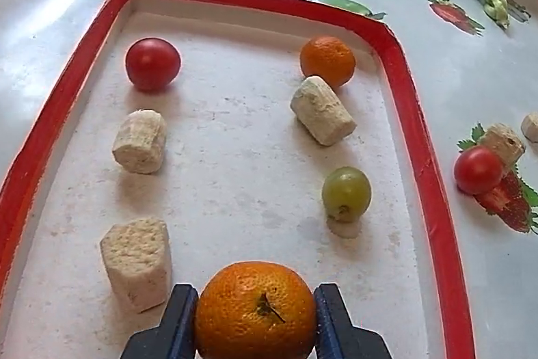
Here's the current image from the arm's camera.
<question>In 'from the camera, the beige chunk is on the ___ of the green tomato near 345,192', which option is correct, right or left?</question>
<answer>right</answer>
<question>Would pushing the beige chunk to the left, as seen from the camera, move it toward the red tomato near 152,65?</question>
<answer>yes</answer>
<question>Which side of centre would the red tomato near 152,65 appear on in a copy of this photo wrongly mirrored left-to-right once, right or left?</question>
<answer>right</answer>
